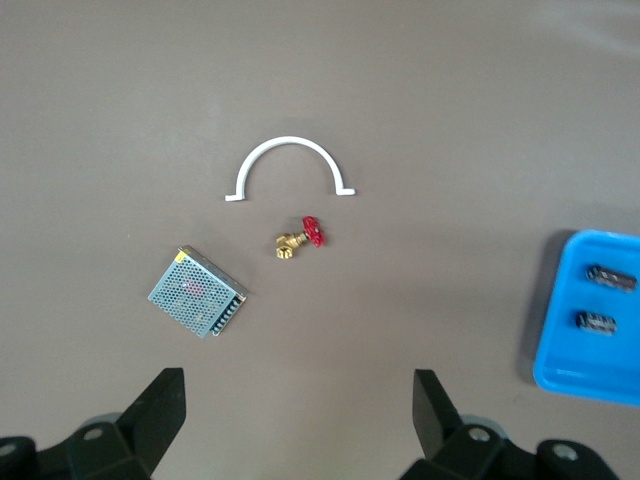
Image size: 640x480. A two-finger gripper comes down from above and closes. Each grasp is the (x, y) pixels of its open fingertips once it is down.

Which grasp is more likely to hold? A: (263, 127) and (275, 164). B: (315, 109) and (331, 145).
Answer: A

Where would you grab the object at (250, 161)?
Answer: [[285, 131], [287, 151]]

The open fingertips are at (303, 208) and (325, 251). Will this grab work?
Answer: Yes

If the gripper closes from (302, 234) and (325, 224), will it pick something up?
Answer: Yes

